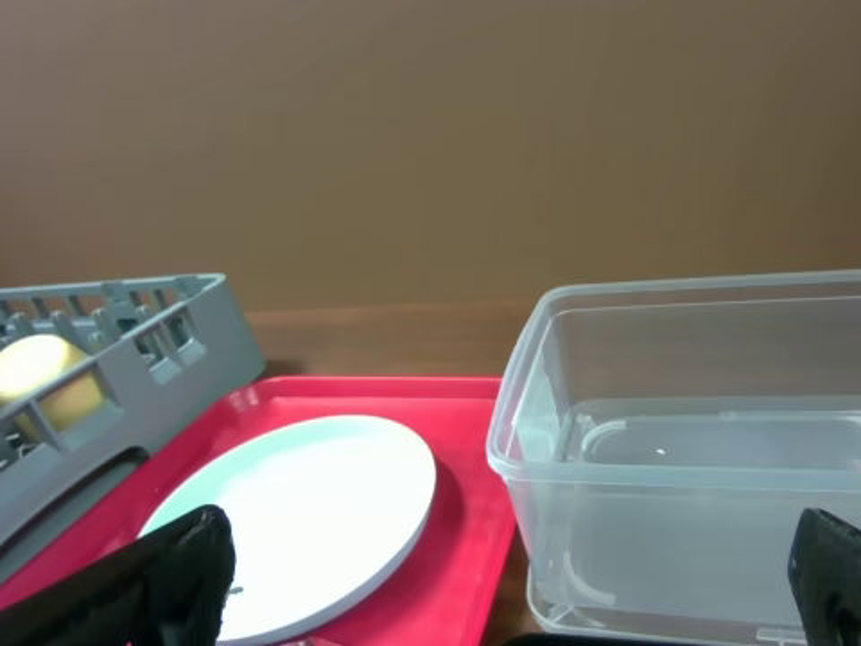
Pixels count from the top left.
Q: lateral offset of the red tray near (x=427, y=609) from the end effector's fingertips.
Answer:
4.3 cm left
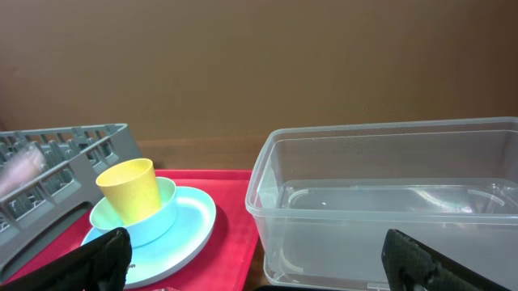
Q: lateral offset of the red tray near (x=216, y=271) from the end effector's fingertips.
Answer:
4.7 cm left
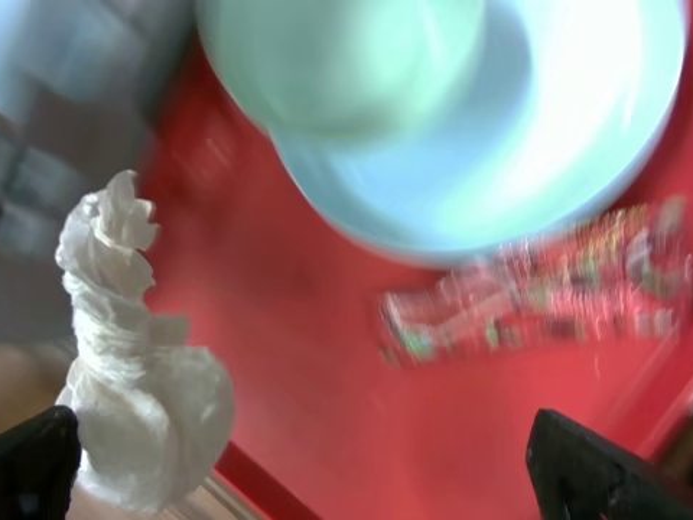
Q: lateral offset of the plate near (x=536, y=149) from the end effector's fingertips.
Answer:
10.8 cm right
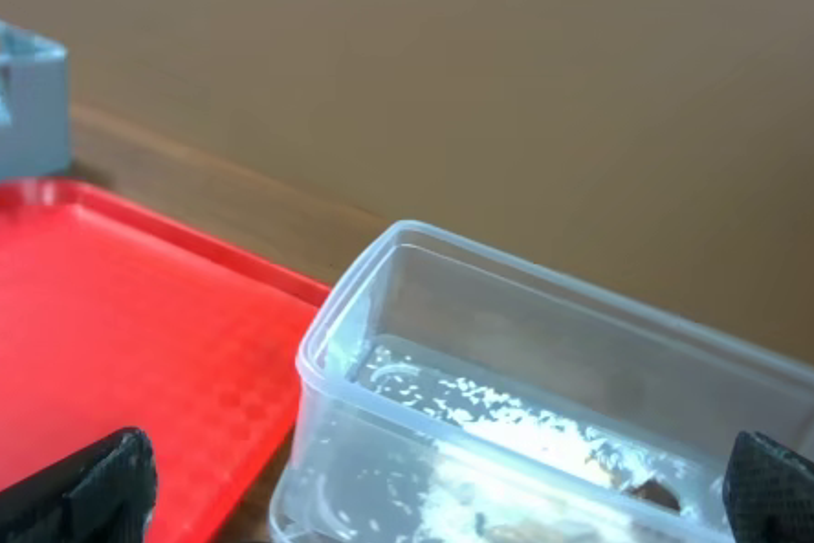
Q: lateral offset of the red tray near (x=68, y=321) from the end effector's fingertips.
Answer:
22.8 cm left
